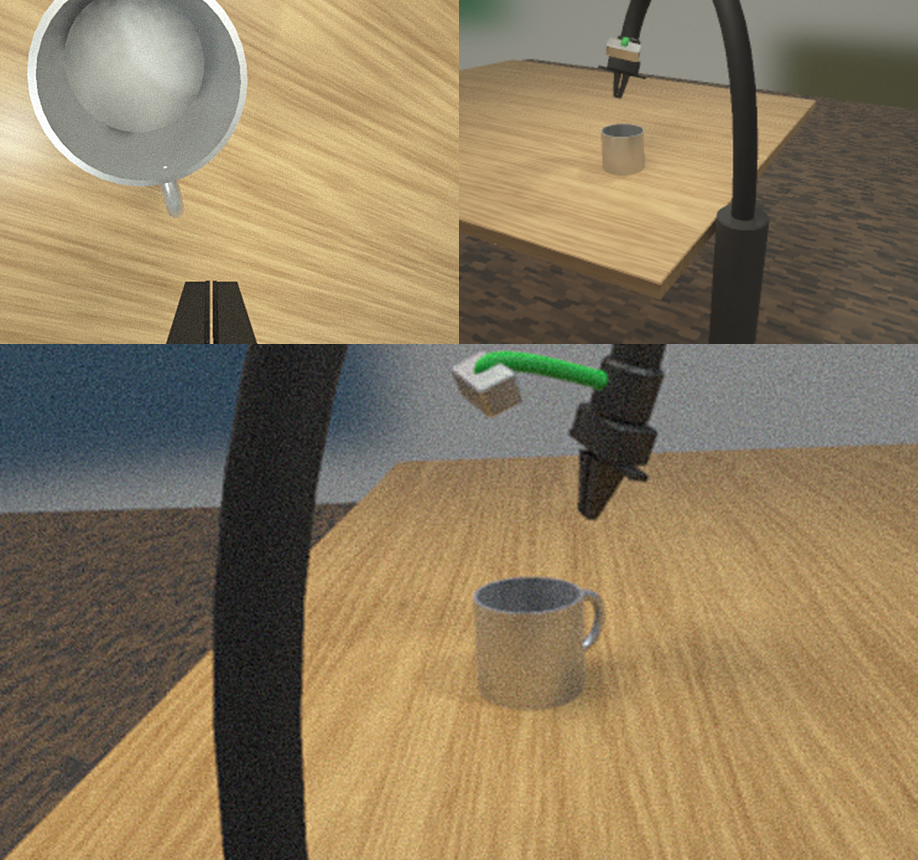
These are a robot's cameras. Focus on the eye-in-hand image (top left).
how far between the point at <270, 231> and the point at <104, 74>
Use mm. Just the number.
176
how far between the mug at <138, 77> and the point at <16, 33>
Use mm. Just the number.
72
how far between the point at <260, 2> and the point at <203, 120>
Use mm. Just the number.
88
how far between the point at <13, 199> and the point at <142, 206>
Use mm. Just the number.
87
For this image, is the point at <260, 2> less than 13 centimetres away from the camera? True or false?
False
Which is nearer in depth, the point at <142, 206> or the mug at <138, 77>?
mug at <138, 77>
